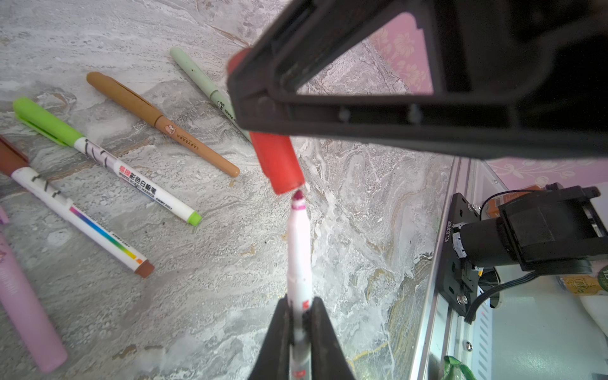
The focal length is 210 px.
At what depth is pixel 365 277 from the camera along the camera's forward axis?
244mm

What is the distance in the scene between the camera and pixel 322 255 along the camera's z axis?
0.227 metres

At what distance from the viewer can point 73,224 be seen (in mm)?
140

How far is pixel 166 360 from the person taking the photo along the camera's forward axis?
0.470ft

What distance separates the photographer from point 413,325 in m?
0.252

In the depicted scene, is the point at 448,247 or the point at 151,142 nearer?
the point at 151,142

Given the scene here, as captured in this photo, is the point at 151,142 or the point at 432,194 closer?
the point at 151,142

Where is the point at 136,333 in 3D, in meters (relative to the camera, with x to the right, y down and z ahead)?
(-0.109, 0.091, 0.141)

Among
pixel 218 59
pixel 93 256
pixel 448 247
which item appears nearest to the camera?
pixel 93 256

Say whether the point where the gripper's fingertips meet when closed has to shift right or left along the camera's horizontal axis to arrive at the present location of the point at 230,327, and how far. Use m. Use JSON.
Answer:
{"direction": "left", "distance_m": 0.056}

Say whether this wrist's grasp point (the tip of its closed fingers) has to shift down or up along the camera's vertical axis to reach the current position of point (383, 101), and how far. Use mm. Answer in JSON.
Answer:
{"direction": "up", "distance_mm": 68}

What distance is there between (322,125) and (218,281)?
16.6 cm

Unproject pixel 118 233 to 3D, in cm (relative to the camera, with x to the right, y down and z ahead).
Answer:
(-13.3, 3.2, 15.5)

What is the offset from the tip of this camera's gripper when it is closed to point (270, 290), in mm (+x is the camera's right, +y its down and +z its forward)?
(-28, 36, 96)

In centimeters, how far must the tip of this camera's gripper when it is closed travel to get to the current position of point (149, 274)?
12.6

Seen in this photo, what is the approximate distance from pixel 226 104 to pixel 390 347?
298 mm

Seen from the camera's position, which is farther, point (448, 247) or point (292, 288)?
point (448, 247)

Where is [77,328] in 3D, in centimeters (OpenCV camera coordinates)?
(-13.7, 8.1, 13.0)

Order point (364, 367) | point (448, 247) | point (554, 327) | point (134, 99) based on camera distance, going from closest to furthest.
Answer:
point (134, 99) → point (364, 367) → point (448, 247) → point (554, 327)

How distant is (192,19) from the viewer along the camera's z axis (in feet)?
0.845

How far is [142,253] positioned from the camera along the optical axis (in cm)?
15.7

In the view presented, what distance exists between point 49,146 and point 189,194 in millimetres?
96

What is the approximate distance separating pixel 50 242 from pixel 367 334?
0.268 meters

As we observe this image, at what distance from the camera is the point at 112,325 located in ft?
0.450

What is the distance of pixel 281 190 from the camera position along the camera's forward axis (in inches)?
2.63

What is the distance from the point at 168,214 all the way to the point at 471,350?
1.257ft

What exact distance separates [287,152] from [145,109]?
0.598 feet
